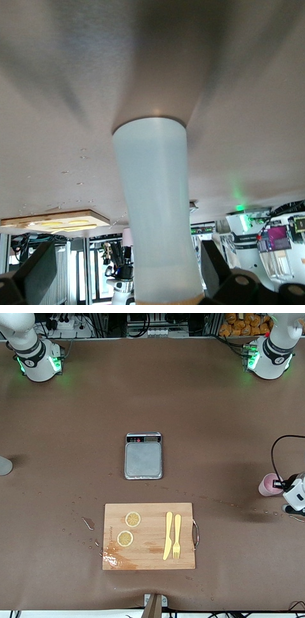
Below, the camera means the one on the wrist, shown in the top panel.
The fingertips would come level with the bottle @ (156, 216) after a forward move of 2.7 cm.
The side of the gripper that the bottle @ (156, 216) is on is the right.
